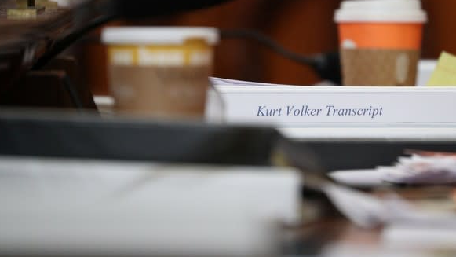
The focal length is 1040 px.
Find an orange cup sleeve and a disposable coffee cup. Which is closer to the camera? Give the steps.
Orange cup sleeve: at (381, 34), depth ≈ 113.2 cm
Disposable coffee cup: at (160, 68), depth ≈ 85.3 cm
Compare the depths: 85.3 < 113.2
Closer: disposable coffee cup
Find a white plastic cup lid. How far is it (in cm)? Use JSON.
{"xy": [158, 34], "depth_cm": 86.1}
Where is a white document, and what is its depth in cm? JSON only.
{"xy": [348, 105], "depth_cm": 93.3}
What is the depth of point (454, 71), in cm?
105.6
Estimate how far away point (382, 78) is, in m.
1.12
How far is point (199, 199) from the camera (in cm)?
66.8
